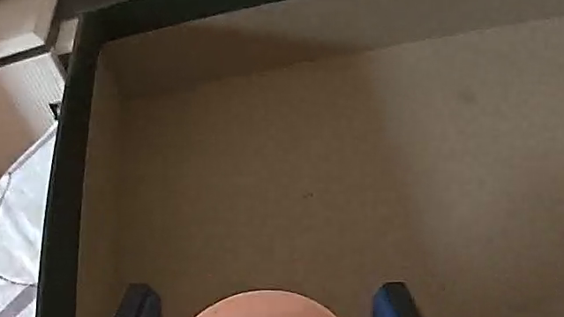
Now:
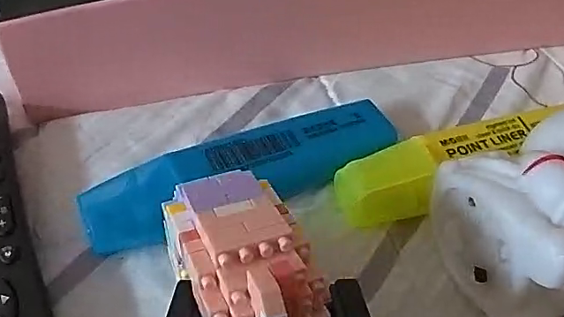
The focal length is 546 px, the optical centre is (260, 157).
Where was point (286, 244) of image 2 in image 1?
out of view
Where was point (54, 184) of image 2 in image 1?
out of view
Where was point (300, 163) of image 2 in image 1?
out of view
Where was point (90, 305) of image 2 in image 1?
out of view
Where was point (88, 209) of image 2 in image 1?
out of view
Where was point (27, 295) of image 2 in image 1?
out of view
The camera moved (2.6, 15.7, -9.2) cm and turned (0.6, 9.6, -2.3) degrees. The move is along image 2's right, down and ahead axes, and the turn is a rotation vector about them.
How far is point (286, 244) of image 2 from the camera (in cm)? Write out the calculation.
In image 1: out of view, so can't triangulate
Estimated depth ≈ 9.9 cm
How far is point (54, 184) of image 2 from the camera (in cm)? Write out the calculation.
In image 1: out of view, so can't triangulate
Estimated depth ≈ 16.8 cm
